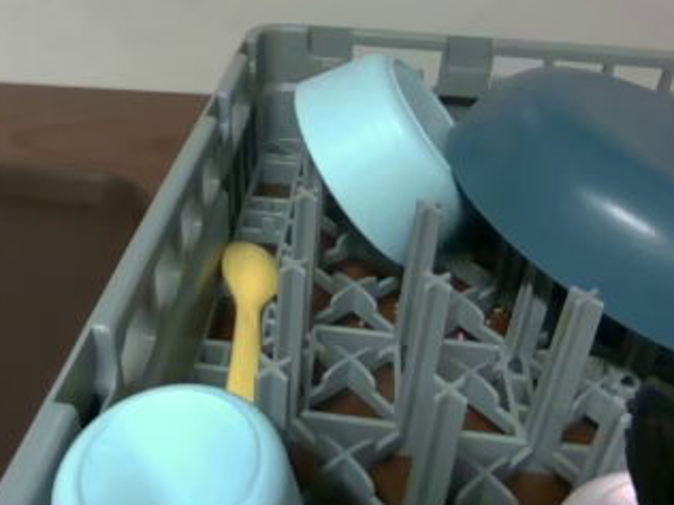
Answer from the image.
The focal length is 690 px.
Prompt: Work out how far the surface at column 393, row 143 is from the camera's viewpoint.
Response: 32.5 centimetres

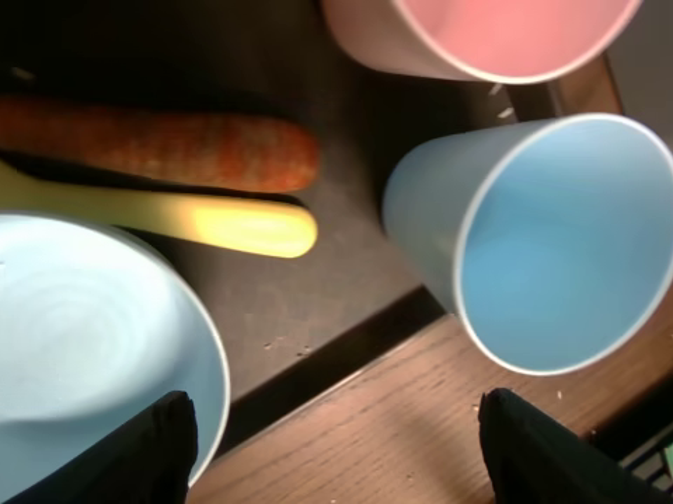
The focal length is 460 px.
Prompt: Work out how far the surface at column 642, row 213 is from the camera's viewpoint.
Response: 14.0 centimetres

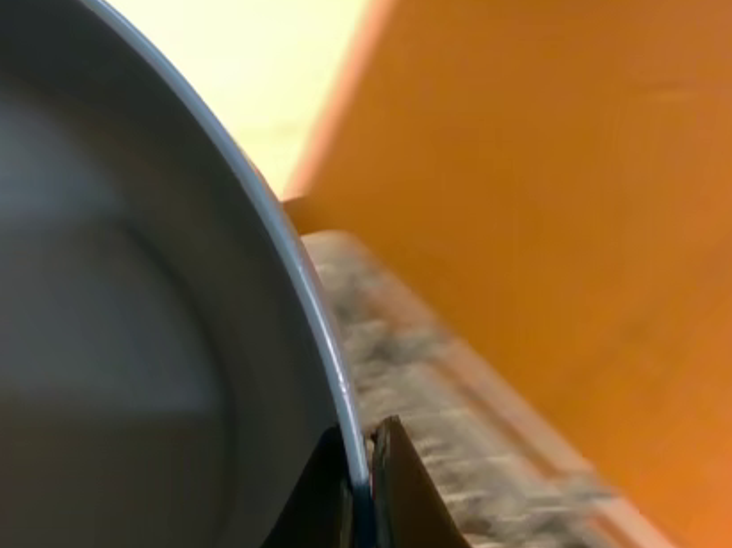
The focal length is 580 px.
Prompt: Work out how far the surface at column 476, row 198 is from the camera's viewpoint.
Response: 63.3 centimetres

